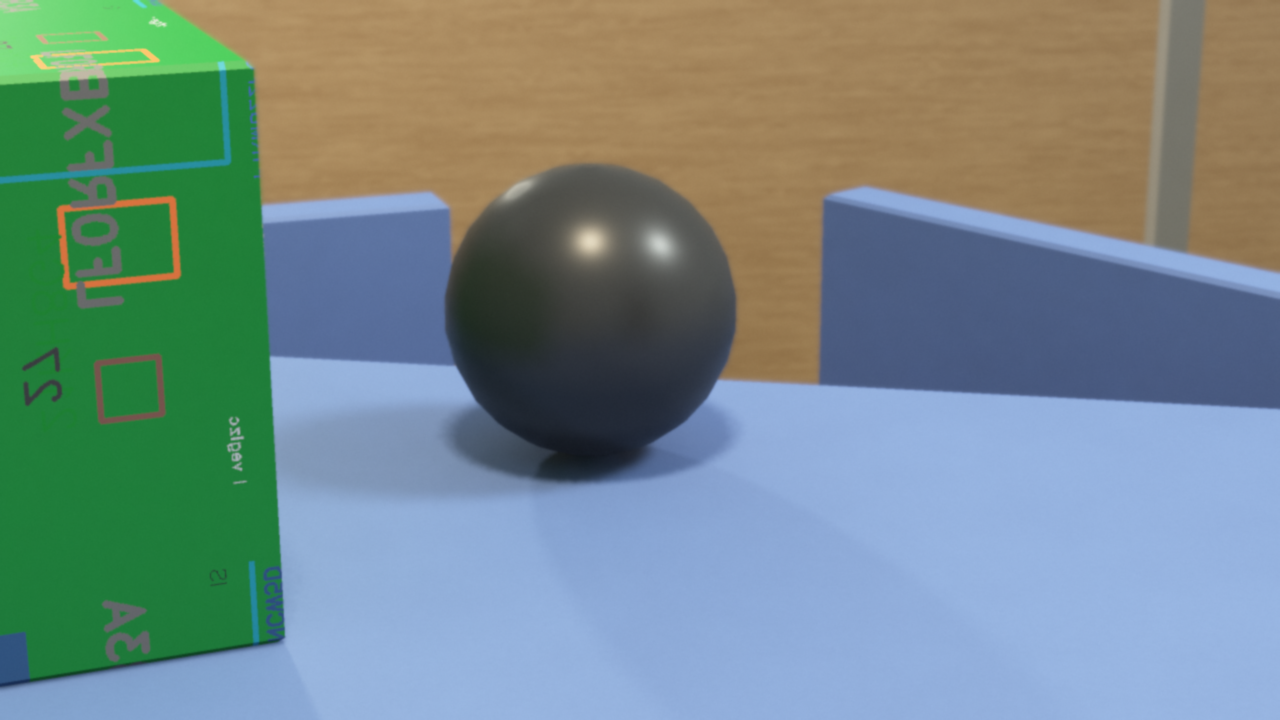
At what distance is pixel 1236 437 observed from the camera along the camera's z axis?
330mm

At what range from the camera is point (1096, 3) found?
440.7cm

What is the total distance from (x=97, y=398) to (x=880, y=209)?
26.5 centimetres

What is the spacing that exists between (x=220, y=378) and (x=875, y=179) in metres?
4.249

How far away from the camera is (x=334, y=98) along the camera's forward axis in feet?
13.915

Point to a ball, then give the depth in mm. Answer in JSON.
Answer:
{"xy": [590, 309], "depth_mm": 298}

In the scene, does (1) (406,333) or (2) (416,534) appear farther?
(1) (406,333)

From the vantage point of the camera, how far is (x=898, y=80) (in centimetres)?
439.4

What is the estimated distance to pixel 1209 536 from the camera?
0.956 feet

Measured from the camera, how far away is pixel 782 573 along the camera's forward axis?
27.9 centimetres

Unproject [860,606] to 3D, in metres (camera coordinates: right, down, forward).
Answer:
(0.027, 0.030, 0.269)

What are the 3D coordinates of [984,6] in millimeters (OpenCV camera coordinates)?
(691, -709, 4375)

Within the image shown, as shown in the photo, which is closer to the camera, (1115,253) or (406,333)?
(1115,253)

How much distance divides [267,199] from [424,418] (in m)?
4.014

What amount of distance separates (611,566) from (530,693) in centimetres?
3.8

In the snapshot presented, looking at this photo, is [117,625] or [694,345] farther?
[694,345]

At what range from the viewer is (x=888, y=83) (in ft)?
14.412

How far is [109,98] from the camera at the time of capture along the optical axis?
23.4cm
